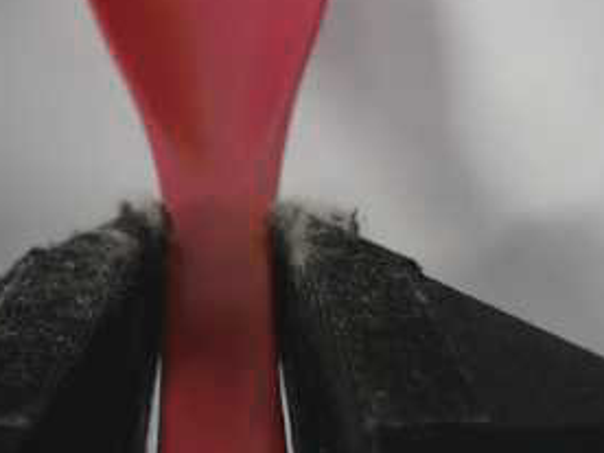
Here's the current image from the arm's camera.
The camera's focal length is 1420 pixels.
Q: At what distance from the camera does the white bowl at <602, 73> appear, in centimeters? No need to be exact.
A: 20
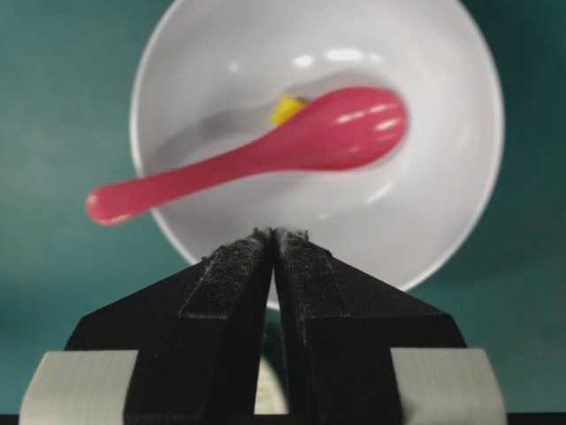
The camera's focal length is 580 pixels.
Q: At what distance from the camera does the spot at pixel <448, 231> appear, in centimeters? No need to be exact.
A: 24
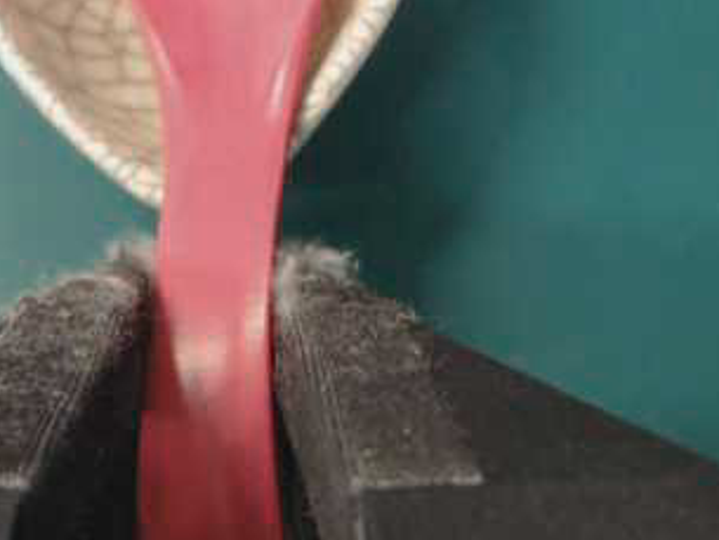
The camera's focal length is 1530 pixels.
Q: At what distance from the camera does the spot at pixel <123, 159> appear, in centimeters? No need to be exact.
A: 18
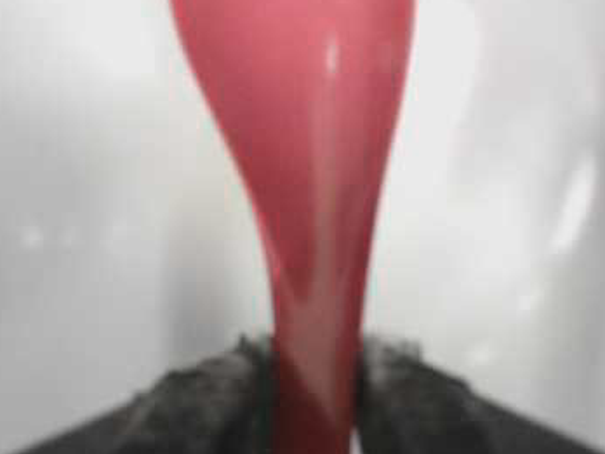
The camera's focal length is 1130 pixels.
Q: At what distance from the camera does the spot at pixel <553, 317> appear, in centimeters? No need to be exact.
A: 20
